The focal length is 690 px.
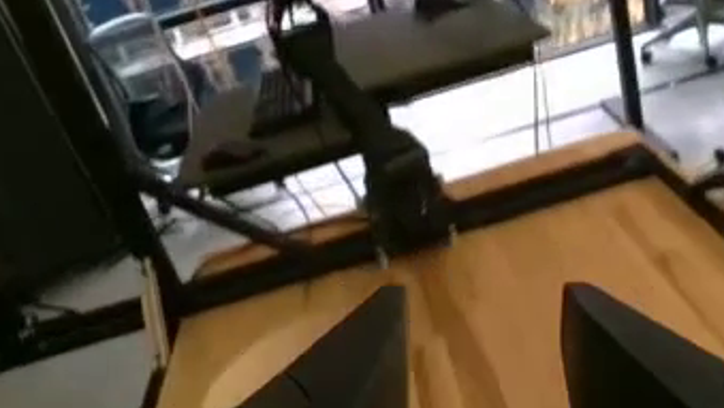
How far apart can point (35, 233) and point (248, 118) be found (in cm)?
221.1

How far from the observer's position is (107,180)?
94.1cm

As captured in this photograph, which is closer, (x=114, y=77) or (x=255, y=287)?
(x=255, y=287)

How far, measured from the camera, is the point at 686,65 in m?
3.509

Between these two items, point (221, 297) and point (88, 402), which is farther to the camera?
point (88, 402)

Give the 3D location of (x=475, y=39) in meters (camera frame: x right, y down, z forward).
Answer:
(0.231, -0.333, 1.386)

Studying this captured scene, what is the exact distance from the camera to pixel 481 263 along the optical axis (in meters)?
0.932

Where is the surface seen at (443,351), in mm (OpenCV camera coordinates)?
(95, 169, 795)

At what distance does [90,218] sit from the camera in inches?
138.10

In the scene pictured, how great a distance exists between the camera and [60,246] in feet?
11.247

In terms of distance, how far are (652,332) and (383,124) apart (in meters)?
0.927

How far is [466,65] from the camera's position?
4.292ft

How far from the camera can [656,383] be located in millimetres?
70

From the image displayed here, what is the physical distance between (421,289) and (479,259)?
0.302 ft

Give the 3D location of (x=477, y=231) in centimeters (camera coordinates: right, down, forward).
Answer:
(17.1, 4.1, 100.7)

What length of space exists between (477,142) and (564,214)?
242.2 centimetres

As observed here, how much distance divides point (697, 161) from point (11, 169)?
302.4 cm

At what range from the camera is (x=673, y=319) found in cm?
72.4

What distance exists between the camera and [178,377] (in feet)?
3.000

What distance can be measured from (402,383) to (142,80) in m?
4.080

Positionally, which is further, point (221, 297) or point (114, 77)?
point (114, 77)

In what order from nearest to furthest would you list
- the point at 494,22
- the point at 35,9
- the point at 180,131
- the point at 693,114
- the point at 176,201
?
1. the point at 35,9
2. the point at 176,201
3. the point at 494,22
4. the point at 693,114
5. the point at 180,131

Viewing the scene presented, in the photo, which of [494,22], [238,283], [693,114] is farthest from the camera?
[693,114]
